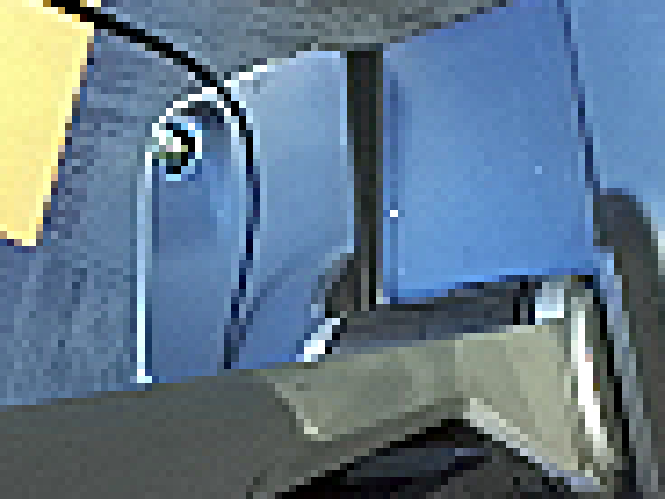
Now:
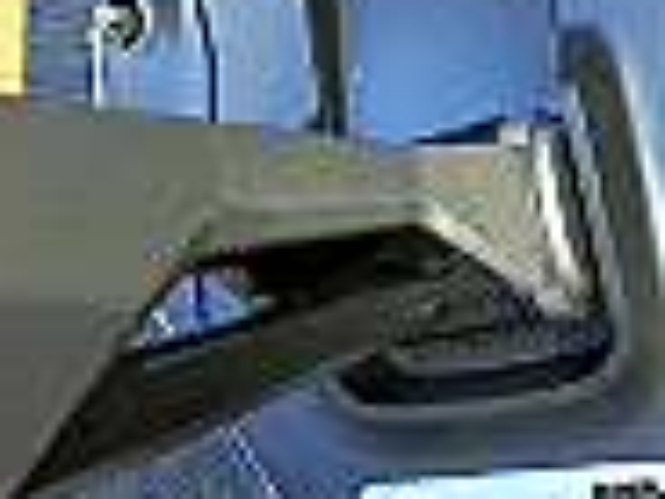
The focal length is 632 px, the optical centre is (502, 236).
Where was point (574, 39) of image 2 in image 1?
[610, 205]
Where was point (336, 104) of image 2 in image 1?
[371, 241]
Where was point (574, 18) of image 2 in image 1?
[611, 183]
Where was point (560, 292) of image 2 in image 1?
[590, 472]
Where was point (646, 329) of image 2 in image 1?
out of view
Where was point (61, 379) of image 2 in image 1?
out of view
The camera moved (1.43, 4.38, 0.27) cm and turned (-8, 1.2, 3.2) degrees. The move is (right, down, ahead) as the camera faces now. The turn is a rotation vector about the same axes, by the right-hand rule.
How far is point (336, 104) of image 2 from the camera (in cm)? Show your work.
Same point in image 1: (371, 241)
Lens distortion: small
With the camera's turn undone = (371, 241) rotated by (8, -1.2, -3.2) degrees = (354, 160)
Disparity in y = 160 - 104 = 56 px
Pixels from centre = 160 - 236 = -76 px
Depth = (focal length * move down - pixels from centre * move ahead) / disparity = (632 * 4.38 - (-76) * 0.27) / 56 = (2768.16 - (-20.52)) / 56 = 2788.68 / 56 = 49.8 cm
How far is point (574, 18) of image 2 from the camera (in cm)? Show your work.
Same point in image 1: (611, 183)
Lens distortion: small
With the camera's turn undone = (611, 183) rotated by (8, -1.2, -3.2) degrees = (594, 87)
Disparity in y = 87 - 18 = 69 px
Pixels from centre = 87 - 236 = -149 px
Depth = (focal length * move down - pixels from centre * move ahead) / disparity = (632 * 4.38 - (-149) * 0.27) / 69 = (2768.16 - (-40.23)) / 69 = 2808.39 / 69 = 40.7 cm
